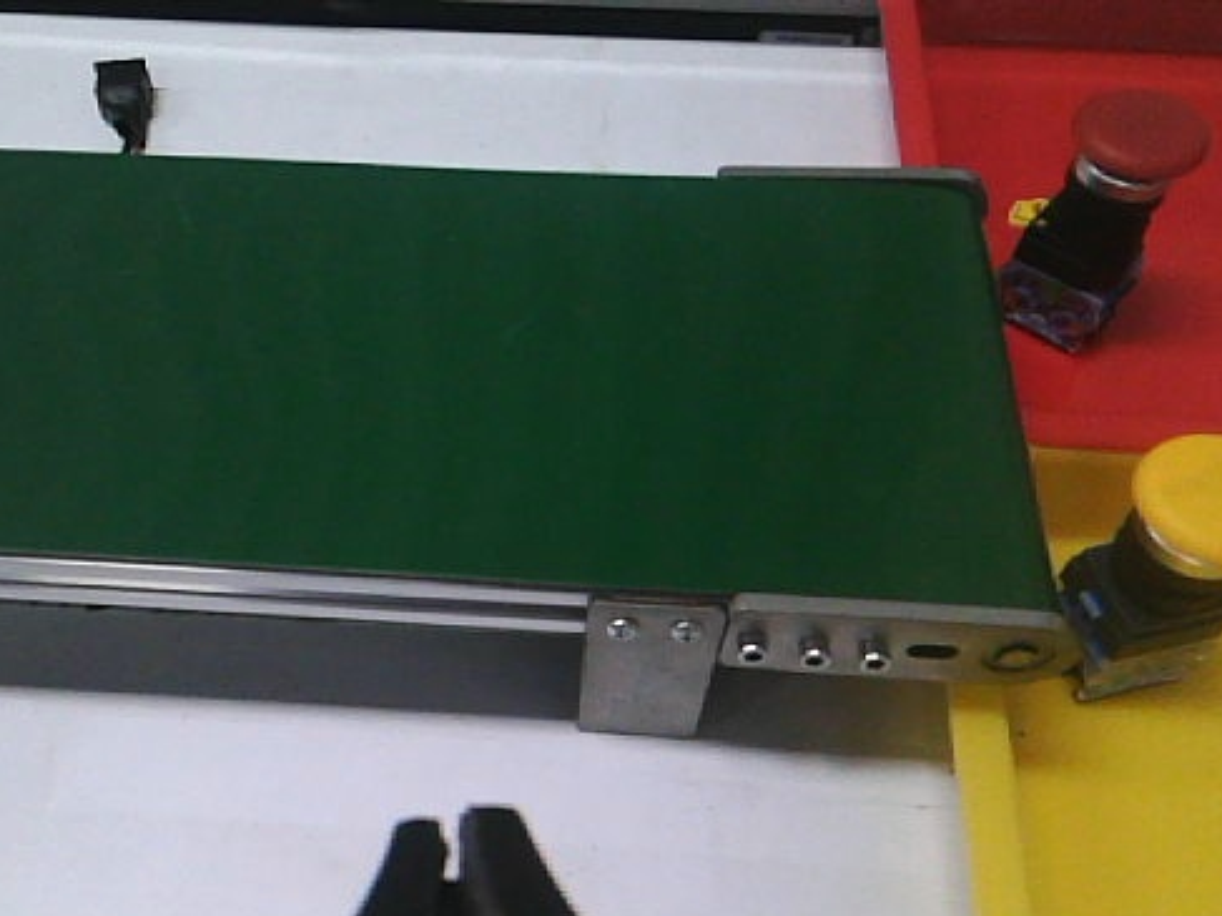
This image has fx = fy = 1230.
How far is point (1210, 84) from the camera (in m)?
0.476
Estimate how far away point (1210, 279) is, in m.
0.423
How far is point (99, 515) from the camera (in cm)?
30.6
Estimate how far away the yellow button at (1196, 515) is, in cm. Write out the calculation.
Physical size ~ 3.4 cm
Edges: (1196, 435), (1196, 575)
Apparent size = 575 - 435 = 140 px
Depth = focal length * physical size / apparent size = 1230 * 3.4 / 140 = 29.9 cm
